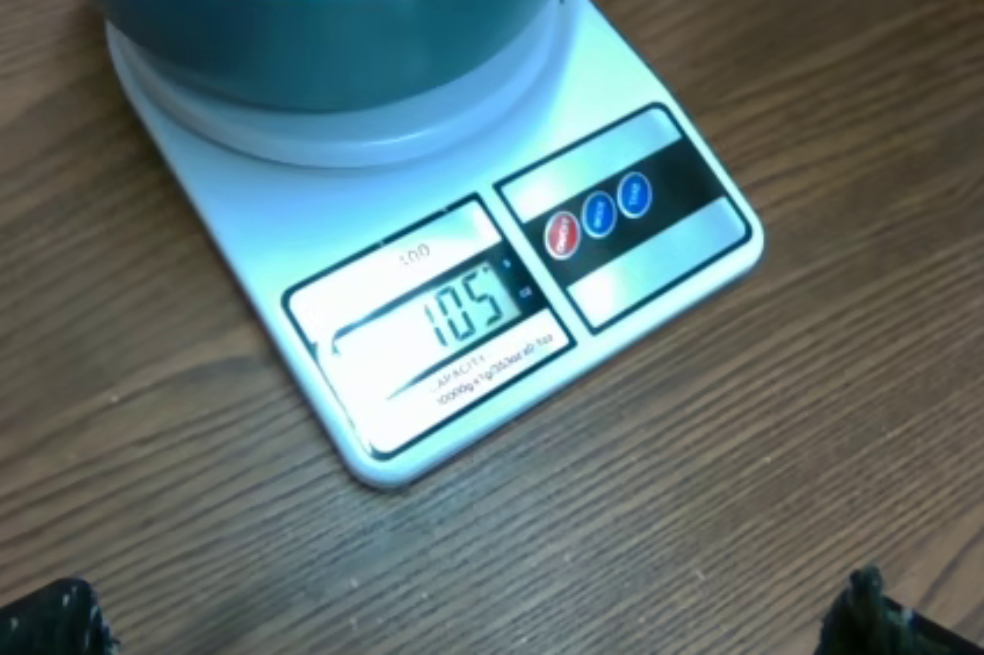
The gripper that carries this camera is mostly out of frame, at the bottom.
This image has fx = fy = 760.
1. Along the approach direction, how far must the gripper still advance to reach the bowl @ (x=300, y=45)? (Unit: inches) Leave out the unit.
4.2
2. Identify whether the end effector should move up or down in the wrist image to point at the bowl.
up
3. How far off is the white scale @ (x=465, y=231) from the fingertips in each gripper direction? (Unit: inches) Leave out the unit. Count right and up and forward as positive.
-0.1, +0.3, +5.8
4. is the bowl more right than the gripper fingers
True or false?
False.
